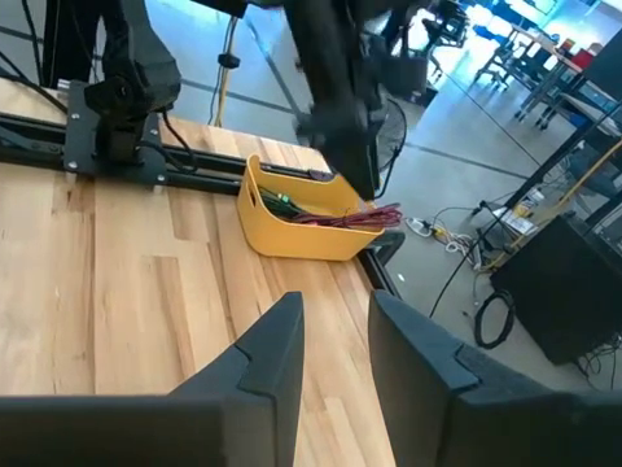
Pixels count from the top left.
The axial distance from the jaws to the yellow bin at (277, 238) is 0.416 m.
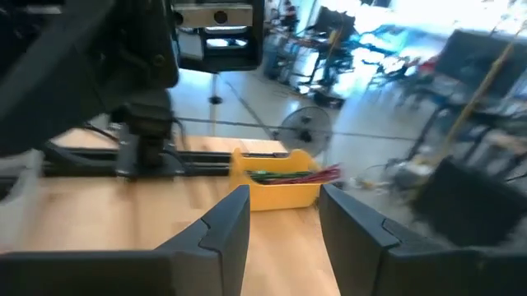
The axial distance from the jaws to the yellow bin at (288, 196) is 0.383 m.
